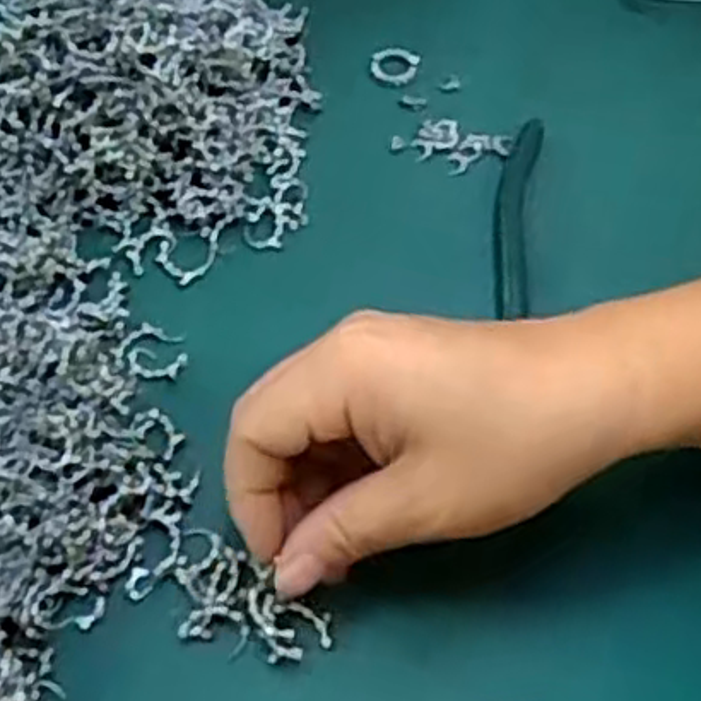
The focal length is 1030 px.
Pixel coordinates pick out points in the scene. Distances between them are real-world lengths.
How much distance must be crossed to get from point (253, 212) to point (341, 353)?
142mm

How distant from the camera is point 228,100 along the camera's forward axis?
0.415 m

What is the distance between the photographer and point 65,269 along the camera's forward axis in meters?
0.388

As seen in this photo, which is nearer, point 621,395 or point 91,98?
point 621,395

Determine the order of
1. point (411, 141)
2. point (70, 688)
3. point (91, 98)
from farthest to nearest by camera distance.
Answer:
point (411, 141) → point (91, 98) → point (70, 688)

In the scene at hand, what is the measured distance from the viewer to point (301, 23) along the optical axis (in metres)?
0.465

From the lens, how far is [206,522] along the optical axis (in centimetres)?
34.0

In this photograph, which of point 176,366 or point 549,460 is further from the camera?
point 176,366

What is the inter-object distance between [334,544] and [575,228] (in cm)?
18.8

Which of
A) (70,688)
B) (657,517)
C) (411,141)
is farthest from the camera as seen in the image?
(411,141)

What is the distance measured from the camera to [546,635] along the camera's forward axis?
1.076 feet

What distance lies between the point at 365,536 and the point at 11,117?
0.217 meters

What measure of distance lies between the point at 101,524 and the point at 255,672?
0.067 meters

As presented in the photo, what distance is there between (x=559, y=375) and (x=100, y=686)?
16.6 centimetres

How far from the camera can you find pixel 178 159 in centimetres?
40.7

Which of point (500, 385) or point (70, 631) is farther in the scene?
point (70, 631)

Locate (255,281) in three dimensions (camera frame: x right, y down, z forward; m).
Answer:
(-0.037, -0.027, 0.399)

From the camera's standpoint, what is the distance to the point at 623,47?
0.468m

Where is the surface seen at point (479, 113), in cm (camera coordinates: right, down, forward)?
(5.5, -10.1, 44.4)

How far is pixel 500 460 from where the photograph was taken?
278 mm

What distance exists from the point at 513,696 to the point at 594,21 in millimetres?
301

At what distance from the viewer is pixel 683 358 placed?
0.287 metres

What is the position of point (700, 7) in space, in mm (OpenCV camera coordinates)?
(153, -151, 466)
